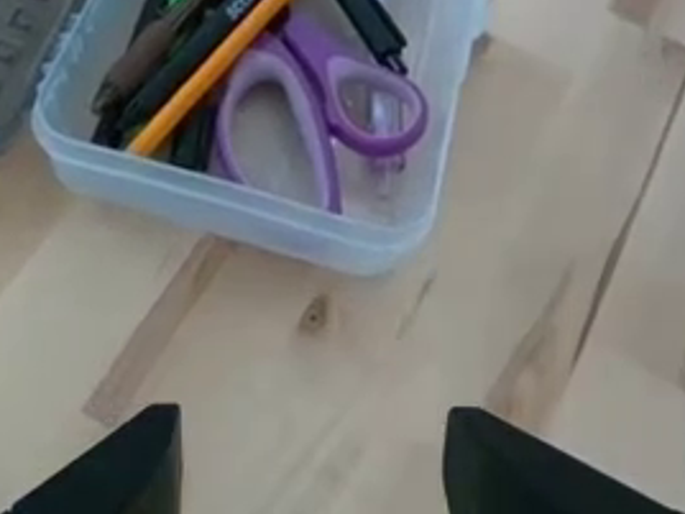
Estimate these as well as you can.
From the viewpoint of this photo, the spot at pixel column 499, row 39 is 357 mm away.
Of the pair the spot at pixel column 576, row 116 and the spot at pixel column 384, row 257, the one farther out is the spot at pixel column 576, row 116.
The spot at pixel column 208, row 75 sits 291 mm from the camera.
